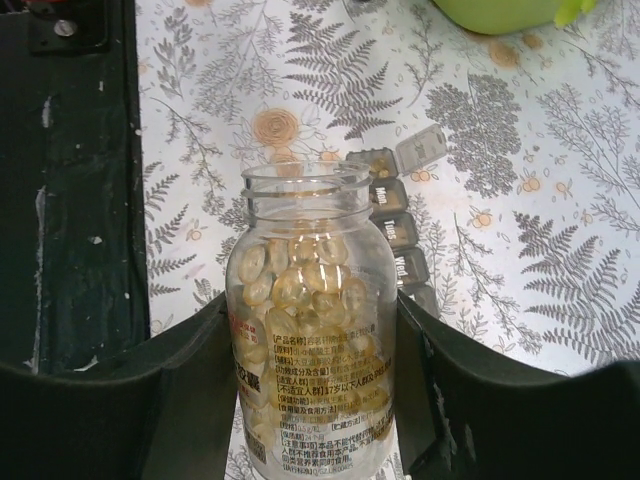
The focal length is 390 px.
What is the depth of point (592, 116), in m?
0.363
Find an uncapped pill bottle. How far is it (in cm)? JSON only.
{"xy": [312, 331], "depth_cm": 9.7}
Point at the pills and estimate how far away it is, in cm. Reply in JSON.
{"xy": [301, 281], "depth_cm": 9.7}
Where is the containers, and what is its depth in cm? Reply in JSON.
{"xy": [399, 233], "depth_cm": 29.0}
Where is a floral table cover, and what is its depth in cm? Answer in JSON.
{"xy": [560, 260], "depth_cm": 31.3}
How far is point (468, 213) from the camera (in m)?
0.323
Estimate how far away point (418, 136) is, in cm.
30.0
